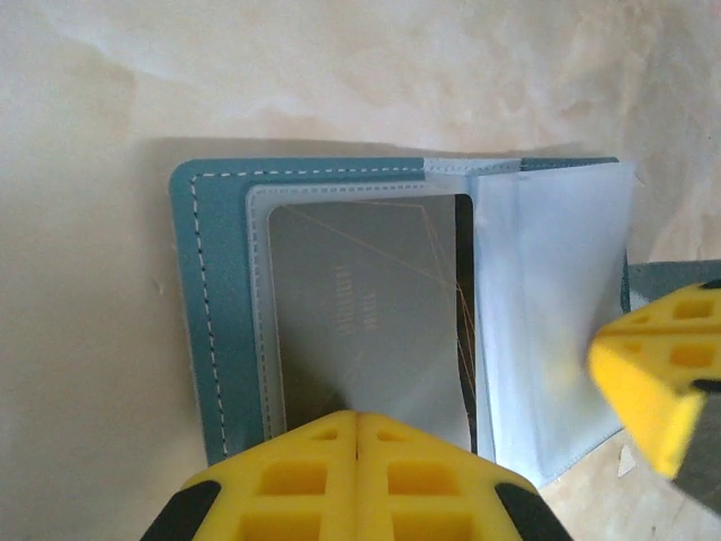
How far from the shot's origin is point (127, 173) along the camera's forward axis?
77mm

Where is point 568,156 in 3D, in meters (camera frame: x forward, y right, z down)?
(0.154, 0.075, -0.041)

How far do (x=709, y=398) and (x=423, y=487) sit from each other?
3.18 inches

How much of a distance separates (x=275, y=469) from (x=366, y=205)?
5.9cm

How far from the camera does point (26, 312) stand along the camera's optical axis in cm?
6.9

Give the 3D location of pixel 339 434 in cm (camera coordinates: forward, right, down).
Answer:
(8.1, -0.2, 2.9)

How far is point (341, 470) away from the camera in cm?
6.7

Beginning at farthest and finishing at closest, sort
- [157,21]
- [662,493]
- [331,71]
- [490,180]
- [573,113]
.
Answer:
[662,493]
[573,113]
[490,180]
[331,71]
[157,21]

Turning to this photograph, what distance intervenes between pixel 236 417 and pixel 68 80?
0.216ft

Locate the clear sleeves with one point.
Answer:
(552, 326)

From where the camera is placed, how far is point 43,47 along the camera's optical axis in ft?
0.230

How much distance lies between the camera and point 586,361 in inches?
5.94

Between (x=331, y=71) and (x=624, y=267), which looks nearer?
(x=331, y=71)

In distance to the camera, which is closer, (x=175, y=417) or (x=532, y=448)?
(x=175, y=417)

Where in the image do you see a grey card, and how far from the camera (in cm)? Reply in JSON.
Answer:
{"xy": [361, 299], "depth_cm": 10.1}

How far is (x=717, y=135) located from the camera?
23.3cm

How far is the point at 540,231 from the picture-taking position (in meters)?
0.139

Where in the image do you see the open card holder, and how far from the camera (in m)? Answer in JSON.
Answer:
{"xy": [212, 322], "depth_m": 0.083}

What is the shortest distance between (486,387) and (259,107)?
0.310 ft

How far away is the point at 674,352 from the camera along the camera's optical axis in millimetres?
122
